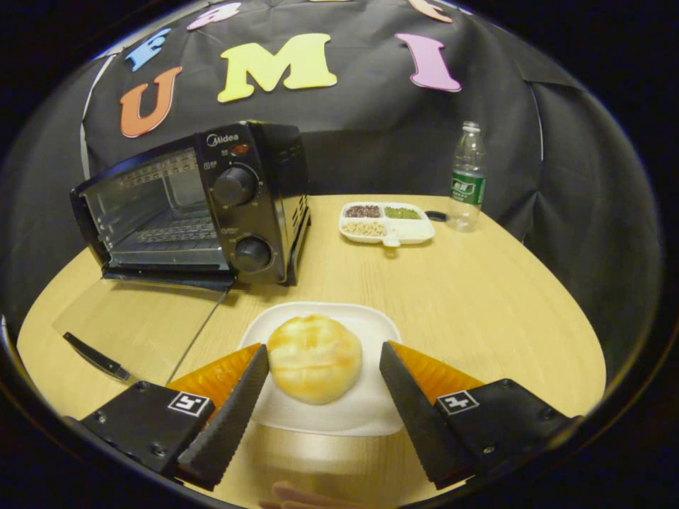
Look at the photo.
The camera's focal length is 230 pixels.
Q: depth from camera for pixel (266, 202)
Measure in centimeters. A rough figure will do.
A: about 18 cm
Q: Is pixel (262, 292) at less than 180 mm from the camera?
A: no
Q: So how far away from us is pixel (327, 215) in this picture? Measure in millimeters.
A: about 463 mm
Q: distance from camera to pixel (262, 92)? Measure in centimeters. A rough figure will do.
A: about 45 cm
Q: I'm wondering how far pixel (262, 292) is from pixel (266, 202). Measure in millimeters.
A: about 136 mm
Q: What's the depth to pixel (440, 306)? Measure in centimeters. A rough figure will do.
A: about 23 cm
